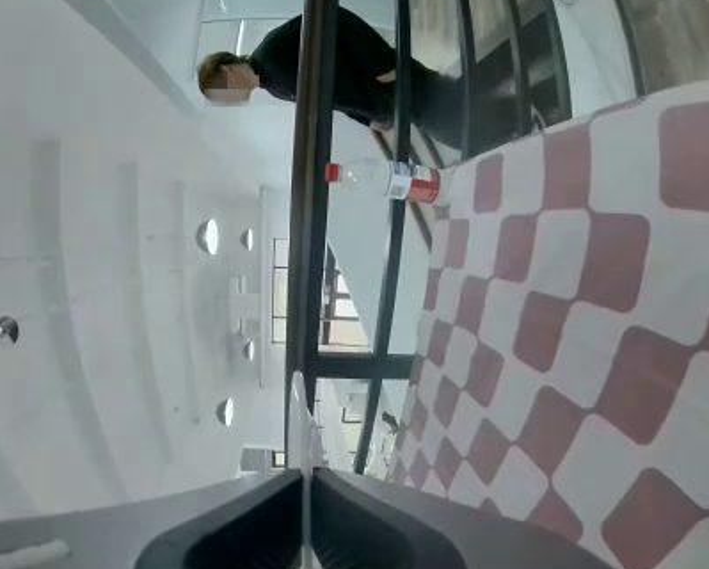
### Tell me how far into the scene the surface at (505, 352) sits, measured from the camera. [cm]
Somewhere near 34.4 centimetres.

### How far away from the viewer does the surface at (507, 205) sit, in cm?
37.0 centimetres, roughly.

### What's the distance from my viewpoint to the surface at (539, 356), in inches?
It's 11.3 inches away.

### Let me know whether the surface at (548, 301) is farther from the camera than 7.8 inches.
Yes

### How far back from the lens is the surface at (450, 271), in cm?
Close to 51.1 centimetres.

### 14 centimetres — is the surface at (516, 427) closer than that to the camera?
No

